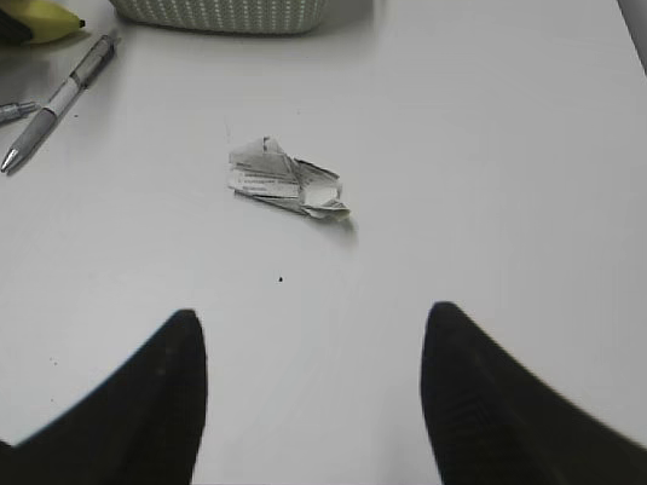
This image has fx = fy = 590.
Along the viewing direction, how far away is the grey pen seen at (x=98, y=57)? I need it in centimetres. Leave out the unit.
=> 44.6
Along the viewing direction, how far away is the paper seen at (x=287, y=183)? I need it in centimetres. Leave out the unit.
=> 39.3
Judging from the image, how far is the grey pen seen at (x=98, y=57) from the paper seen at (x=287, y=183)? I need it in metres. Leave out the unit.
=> 0.182
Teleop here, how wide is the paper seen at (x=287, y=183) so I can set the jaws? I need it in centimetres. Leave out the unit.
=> 3.3
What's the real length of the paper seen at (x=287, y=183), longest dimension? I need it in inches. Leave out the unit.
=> 3.0
